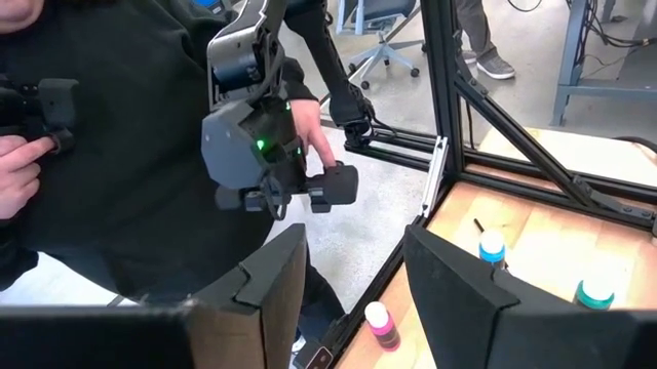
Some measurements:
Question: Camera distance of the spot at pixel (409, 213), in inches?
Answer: 66.3 in

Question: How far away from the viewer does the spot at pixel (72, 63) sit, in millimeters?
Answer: 374 mm

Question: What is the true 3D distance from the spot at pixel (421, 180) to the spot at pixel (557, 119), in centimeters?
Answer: 76.5 cm

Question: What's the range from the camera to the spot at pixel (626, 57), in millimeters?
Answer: 1616 mm

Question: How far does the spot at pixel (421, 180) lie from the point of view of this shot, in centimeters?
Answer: 181.8 cm

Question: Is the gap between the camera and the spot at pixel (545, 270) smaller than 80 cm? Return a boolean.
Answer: true

